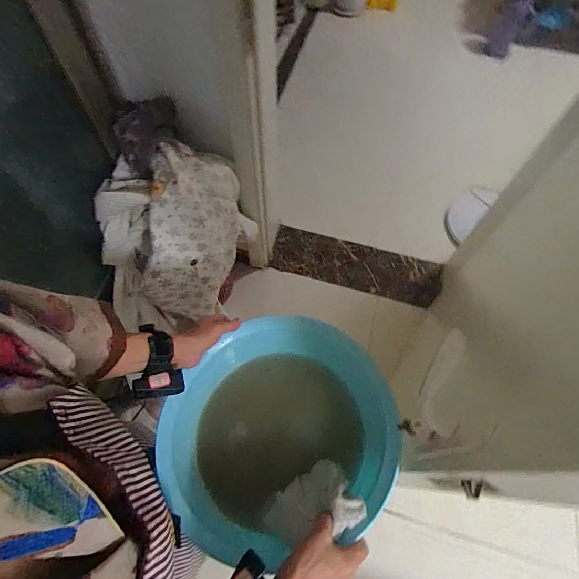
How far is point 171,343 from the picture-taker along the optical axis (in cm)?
55.1

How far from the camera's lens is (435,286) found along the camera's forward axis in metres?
1.58

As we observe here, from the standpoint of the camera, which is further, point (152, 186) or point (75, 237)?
point (75, 237)

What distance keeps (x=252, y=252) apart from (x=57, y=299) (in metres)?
1.26

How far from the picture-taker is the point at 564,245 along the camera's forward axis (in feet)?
3.56

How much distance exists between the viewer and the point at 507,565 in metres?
1.29

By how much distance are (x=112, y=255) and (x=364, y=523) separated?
0.96 meters

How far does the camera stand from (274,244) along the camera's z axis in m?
1.69

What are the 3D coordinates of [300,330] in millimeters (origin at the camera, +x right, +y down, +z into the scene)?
(20, 74, 671)

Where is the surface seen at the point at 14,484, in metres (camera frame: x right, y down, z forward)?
(-0.148, 0.105, 0.197)

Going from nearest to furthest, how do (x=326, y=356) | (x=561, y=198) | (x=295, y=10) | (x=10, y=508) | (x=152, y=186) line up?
1. (x=10, y=508)
2. (x=326, y=356)
3. (x=152, y=186)
4. (x=561, y=198)
5. (x=295, y=10)

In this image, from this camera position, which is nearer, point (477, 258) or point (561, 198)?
point (561, 198)

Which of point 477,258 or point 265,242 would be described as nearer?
point 477,258

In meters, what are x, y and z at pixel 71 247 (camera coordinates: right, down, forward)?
(-0.719, -0.140, 1.212)

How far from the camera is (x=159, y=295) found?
104.9 centimetres

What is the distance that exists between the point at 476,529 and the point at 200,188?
1393 mm

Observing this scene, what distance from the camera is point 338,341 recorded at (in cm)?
66.3

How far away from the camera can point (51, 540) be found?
0.21m

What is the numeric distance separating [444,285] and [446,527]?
2.879 ft

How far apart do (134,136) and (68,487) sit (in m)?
0.92

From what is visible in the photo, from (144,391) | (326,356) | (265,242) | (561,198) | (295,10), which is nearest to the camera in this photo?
(144,391)

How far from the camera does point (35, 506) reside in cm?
20.3

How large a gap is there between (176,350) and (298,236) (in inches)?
48.72
